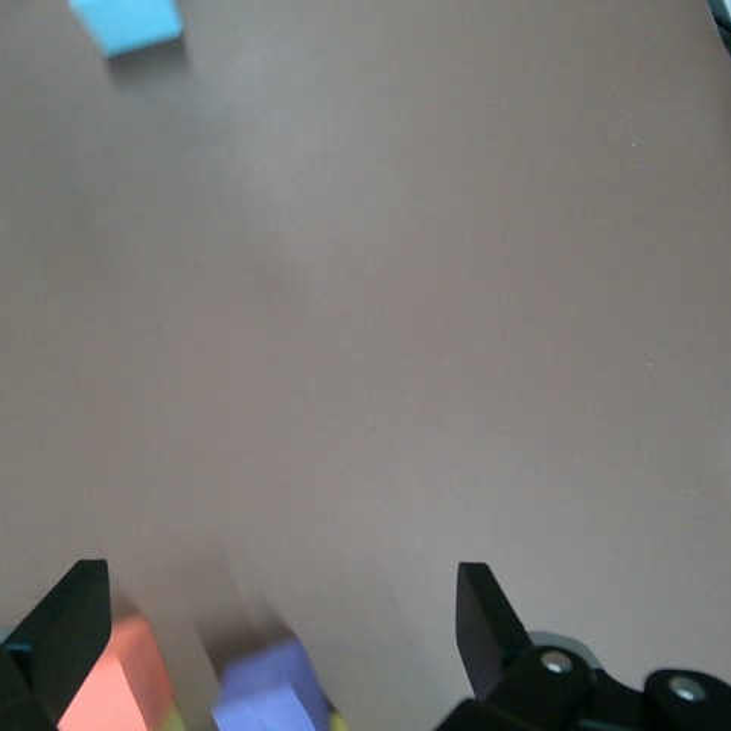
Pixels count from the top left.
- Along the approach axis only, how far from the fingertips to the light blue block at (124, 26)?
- 27.3 centimetres
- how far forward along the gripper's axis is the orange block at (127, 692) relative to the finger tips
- 20.5 centimetres
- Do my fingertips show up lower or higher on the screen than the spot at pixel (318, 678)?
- Higher
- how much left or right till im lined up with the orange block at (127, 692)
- Left 11.6 centimetres
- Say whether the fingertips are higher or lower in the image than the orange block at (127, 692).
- Higher
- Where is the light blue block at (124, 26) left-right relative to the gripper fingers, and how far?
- Left 12.8 centimetres
